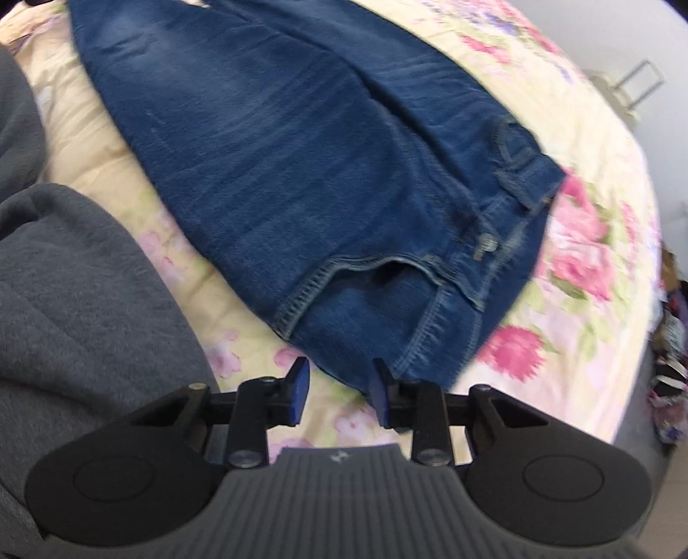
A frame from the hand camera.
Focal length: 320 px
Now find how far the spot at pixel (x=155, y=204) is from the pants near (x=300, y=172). I get 129 millimetres.
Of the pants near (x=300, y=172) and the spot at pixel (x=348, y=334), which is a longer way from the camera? The pants near (x=300, y=172) is more distant.
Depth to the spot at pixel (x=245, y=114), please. Maybe 266 millimetres.
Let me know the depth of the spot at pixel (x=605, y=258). The spot at pixel (x=605, y=258) sits about 337 millimetres away.
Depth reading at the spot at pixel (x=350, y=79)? Estimated at 278 millimetres.
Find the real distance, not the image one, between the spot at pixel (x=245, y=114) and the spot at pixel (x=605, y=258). I'd say 486 millimetres.
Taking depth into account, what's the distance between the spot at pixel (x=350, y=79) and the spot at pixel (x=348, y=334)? ~251 millimetres
